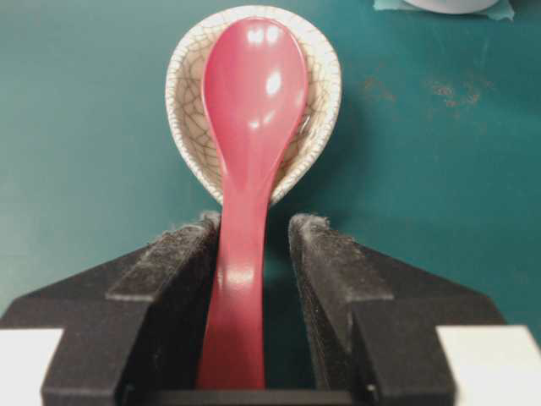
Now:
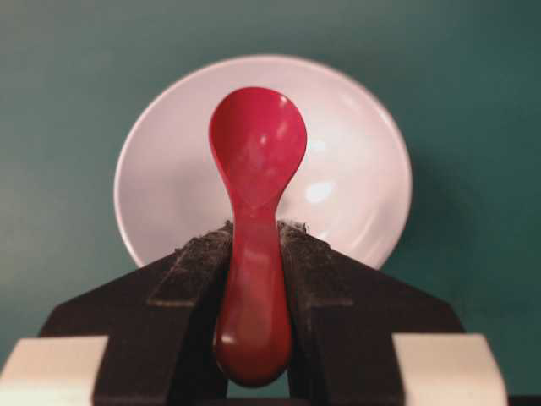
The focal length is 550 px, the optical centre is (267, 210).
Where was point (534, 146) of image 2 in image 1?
out of view
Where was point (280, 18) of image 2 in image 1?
out of view
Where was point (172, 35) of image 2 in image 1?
out of view
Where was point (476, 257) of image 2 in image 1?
out of view
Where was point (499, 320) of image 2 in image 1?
out of view
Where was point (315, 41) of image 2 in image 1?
out of view
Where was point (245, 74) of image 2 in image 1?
out of view
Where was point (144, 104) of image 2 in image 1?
out of view
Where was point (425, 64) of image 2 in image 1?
out of view
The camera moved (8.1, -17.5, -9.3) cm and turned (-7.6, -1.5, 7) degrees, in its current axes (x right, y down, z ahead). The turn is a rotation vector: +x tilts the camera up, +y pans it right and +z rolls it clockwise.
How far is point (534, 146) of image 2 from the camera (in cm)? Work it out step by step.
Match in image 1: out of view, so can't triangulate
Depth by eye ≈ 36.3 cm
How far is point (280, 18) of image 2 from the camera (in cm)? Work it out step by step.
Match in image 1: out of view, so can't triangulate
Depth by eye ≈ 41.8 cm
